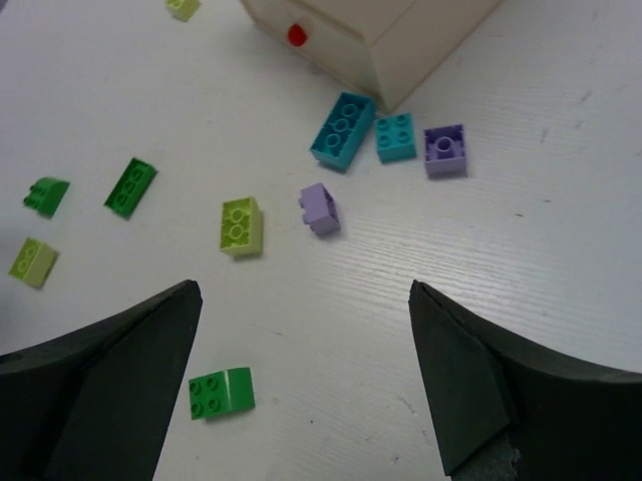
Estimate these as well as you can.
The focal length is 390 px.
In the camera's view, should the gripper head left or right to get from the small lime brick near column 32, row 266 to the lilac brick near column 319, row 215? Right
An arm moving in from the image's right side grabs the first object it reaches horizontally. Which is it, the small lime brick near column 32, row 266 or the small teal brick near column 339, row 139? The small teal brick
